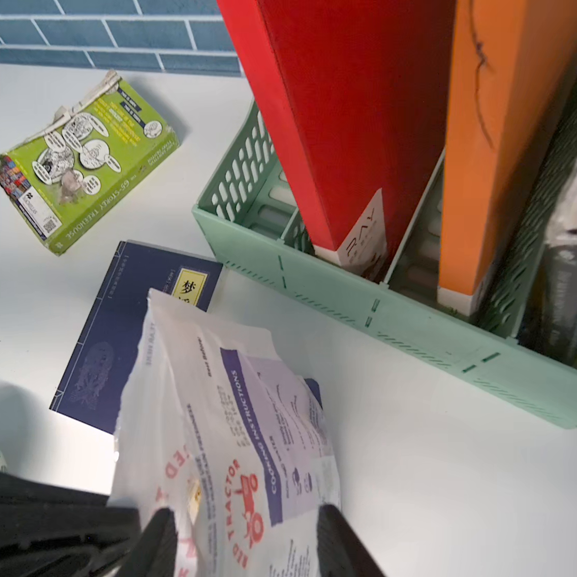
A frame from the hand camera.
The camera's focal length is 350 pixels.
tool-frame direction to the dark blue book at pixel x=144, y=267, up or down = down
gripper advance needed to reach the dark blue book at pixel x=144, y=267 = 30.8cm
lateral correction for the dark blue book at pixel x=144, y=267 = left
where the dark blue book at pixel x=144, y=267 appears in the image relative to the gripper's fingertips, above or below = above
